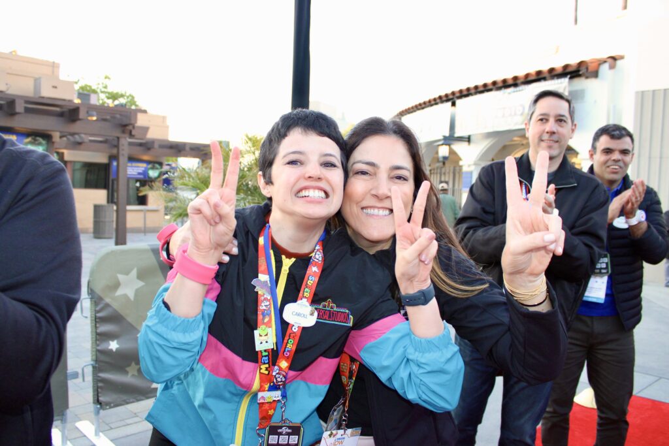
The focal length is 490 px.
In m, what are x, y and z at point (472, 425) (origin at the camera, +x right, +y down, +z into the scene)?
(0.80, 1.17, 2.84)

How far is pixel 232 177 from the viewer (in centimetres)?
174

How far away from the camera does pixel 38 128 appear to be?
12.6 m

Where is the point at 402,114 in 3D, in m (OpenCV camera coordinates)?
(2.17, -3.49, 15.81)

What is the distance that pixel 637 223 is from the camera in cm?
320

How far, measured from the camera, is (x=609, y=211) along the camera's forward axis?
3.26 meters

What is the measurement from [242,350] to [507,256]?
962 mm

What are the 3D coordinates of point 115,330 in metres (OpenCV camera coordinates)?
(-1.44, 0.71, 3.24)

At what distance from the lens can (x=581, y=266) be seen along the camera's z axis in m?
2.53

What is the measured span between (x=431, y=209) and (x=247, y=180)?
444cm

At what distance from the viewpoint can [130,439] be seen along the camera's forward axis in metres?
3.67

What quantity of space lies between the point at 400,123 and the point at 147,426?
3210 millimetres

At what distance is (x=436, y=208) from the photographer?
2.30m

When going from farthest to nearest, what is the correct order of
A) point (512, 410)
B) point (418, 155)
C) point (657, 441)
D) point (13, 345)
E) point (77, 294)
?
point (657, 441)
point (512, 410)
point (418, 155)
point (77, 294)
point (13, 345)

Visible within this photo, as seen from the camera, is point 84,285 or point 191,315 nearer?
point 191,315

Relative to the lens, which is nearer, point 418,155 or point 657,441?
point 418,155

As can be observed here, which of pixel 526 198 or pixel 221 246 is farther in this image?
pixel 526 198

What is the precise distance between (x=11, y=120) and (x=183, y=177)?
7.83 m

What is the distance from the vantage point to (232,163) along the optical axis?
174cm

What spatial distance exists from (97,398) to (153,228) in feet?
61.8

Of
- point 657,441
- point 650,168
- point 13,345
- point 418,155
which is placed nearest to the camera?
point 13,345

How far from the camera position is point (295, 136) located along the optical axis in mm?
1959

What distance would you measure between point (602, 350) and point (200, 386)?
8.54ft
